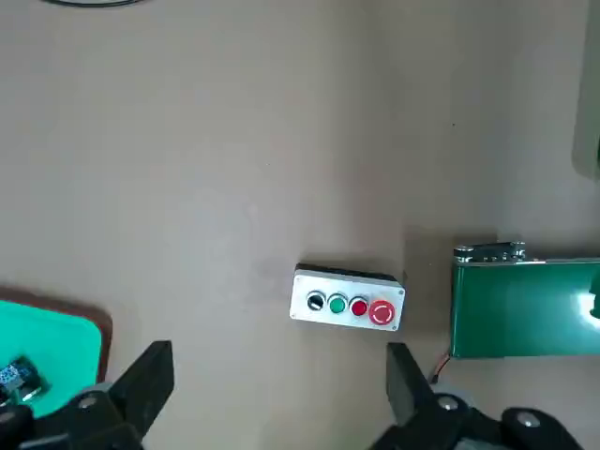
Prompt: Relative to the gripper, is the green button at pixel column 336, row 304 on the right or the left in this photo?
1: right
2: left
Response: 1

Prompt: Assuming the gripper stays put, which way should the red mushroom stop button at pixel column 382, row 311 be moved to align with it? Select left or right.
1: left
2: right
Response: 1

